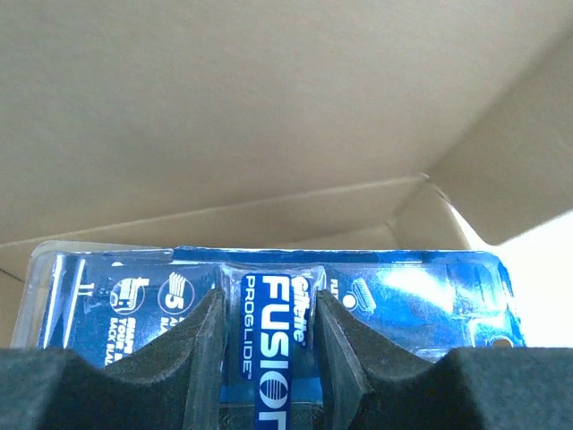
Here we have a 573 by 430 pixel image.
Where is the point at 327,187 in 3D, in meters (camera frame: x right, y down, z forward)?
(0.022, -0.015, 0.216)

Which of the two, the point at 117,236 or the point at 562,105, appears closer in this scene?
the point at 562,105

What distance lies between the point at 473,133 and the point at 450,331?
0.343 feet

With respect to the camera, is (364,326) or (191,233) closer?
(364,326)

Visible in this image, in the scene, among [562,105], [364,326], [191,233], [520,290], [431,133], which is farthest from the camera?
[520,290]

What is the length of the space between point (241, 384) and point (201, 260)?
0.05 m

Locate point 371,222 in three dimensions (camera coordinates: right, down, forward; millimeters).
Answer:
(60, 5, 280)

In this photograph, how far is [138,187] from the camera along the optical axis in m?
0.17

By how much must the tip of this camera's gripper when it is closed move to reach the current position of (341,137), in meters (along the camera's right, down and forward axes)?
(0.030, -0.063, 0.026)

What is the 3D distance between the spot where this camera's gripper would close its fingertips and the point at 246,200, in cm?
7.0

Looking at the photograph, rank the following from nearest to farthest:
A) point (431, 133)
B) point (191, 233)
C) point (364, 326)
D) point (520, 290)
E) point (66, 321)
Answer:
1. point (364, 326)
2. point (66, 321)
3. point (431, 133)
4. point (191, 233)
5. point (520, 290)

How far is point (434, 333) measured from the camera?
142mm

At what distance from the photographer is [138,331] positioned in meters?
0.13

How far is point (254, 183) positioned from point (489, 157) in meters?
0.12

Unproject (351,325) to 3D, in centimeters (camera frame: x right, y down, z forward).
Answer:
(1.7, 2.9, 10.2)

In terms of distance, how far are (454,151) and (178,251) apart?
0.15 meters

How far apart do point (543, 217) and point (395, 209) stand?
0.10 metres

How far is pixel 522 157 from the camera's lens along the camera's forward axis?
0.18 meters

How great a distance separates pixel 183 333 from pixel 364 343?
0.04 m

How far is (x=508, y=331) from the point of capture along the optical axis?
0.479 feet

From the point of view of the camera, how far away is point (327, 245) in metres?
0.28

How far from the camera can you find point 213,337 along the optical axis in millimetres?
95

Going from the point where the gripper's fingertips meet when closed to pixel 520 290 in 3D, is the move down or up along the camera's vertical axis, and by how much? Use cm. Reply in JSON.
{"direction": "down", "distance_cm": 2.6}

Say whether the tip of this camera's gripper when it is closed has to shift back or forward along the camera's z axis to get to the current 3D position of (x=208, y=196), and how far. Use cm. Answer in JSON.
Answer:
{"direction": "forward", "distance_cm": 4.5}

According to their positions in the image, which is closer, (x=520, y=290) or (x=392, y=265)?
(x=392, y=265)

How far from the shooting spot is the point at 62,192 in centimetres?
16.0

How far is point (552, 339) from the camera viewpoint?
26.3cm
